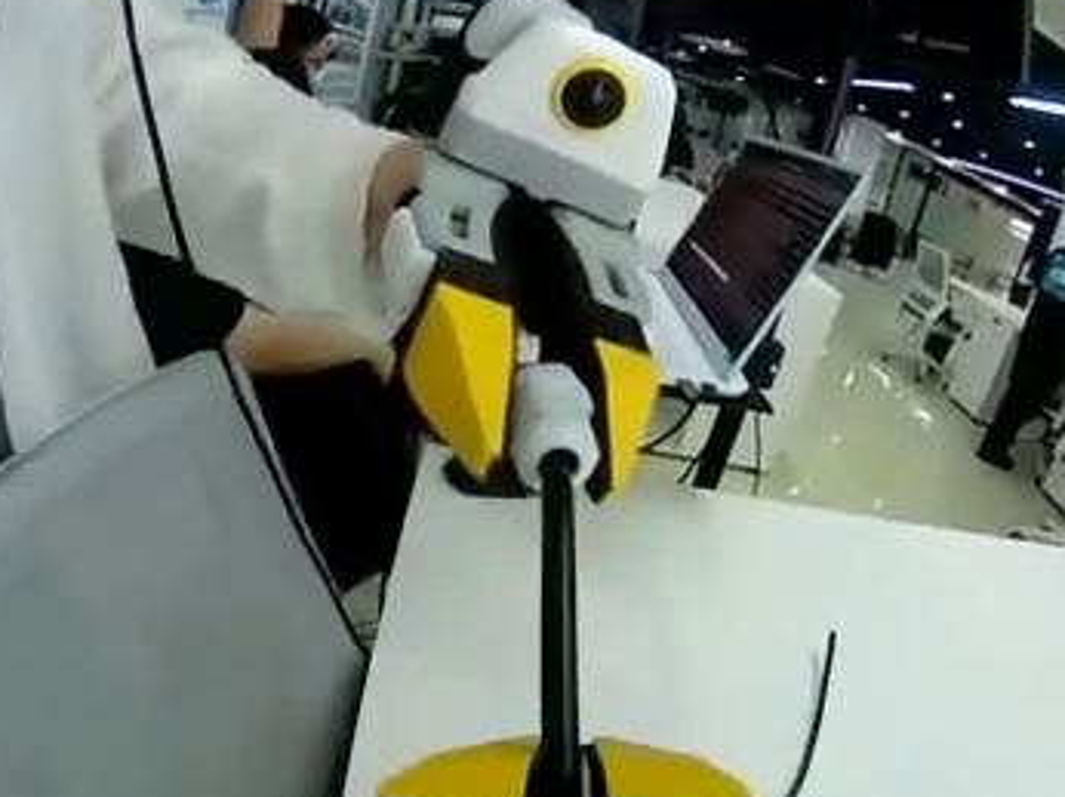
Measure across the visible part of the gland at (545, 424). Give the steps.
Real span ≈ 1.8 cm
Edges: (511, 430), (591, 418)
Span in pixels = √((591 - 511)² + (430 - 418)²) = 81 px
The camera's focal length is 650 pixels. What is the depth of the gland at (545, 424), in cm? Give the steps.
Depth = focal length × real span / span in pixels = 650 × 1.8 / 81 = 14.4 cm
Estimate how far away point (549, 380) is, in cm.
15.5
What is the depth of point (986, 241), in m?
4.711
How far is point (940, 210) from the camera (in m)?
4.893
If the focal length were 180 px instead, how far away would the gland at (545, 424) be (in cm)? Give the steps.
Depth = focal length × real span / span in pixels = 180 × 1.8 / 81 = 4.0 cm
